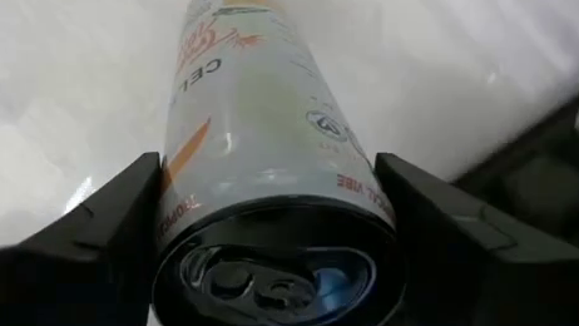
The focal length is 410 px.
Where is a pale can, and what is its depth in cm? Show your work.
Location: (250, 97)
Endpoints: (163, 156), (365, 156)
Size in the image = 365 - 163 = 202 px
True size ≈ 4.6 cm
Distance = focal length × true size / size in the image = 410 × 4.6 / 202 = 9.3 cm
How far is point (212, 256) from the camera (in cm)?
7.6
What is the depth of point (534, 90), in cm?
22.3
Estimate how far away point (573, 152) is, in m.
0.20
